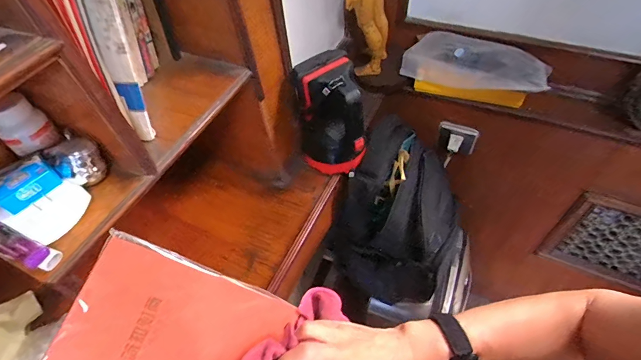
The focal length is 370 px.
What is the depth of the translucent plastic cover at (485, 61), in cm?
81.8
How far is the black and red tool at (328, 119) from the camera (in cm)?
68.5
